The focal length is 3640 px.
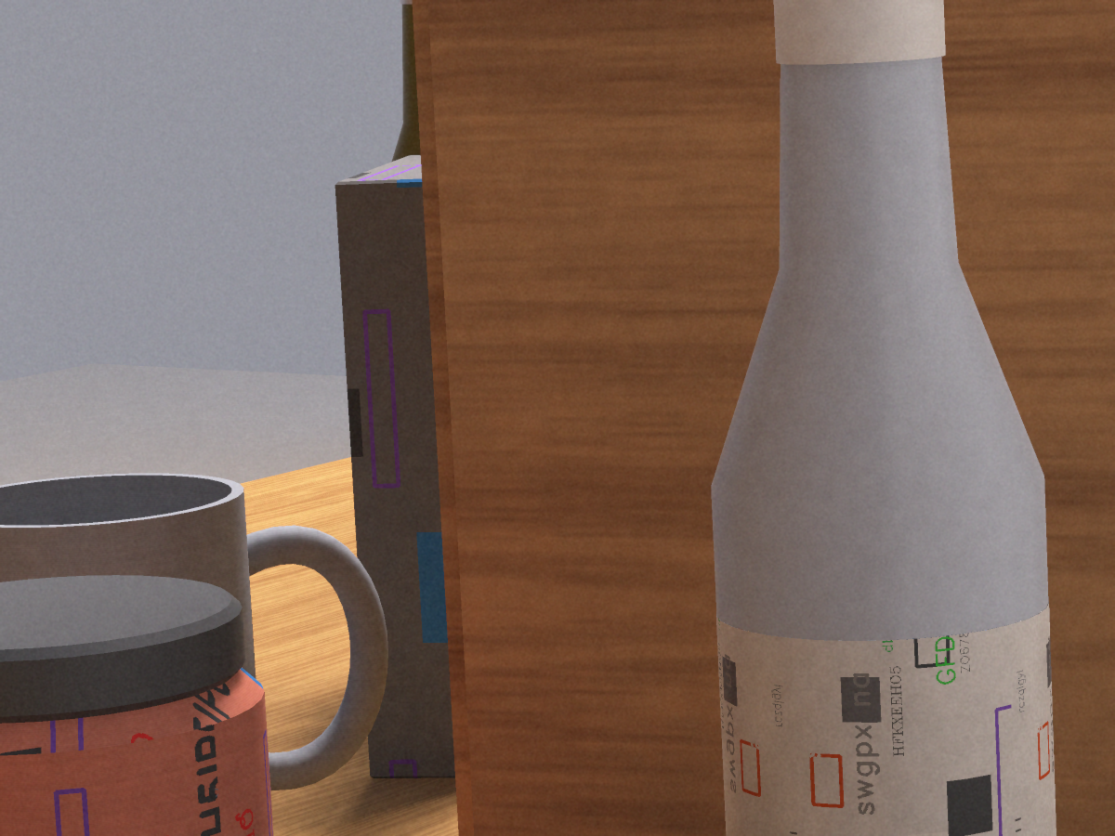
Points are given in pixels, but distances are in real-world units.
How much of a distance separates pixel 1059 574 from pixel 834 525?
152 millimetres

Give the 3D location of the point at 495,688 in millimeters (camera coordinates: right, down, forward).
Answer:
(-14, 61, 818)

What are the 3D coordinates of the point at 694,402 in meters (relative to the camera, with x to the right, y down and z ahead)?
(0.030, -0.003, 0.791)

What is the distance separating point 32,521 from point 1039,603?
380 millimetres

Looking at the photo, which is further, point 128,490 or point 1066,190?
point 128,490

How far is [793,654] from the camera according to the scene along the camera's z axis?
2.086 feet

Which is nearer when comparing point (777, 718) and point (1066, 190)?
point (777, 718)

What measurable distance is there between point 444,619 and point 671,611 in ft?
0.74

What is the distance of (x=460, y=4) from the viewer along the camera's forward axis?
2.612 ft

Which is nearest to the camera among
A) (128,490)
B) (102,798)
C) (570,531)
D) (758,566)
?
(758,566)

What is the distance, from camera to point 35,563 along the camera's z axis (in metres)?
0.88

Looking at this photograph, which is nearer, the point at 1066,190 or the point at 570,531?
the point at 1066,190

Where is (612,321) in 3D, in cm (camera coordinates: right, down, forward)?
(1.2, -2.1, 79.5)

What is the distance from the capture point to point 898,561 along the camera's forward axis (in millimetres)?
628

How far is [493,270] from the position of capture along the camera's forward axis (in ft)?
2.63

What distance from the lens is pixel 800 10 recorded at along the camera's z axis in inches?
24.95

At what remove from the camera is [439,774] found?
1027 millimetres

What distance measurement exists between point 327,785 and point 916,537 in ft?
1.40

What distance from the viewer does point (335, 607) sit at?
4.211ft

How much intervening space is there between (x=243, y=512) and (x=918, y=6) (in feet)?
1.10

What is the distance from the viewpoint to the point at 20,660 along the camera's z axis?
0.71 m

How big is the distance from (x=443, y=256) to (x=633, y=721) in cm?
11.1

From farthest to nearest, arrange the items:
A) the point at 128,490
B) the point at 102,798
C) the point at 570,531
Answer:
the point at 128,490
the point at 570,531
the point at 102,798
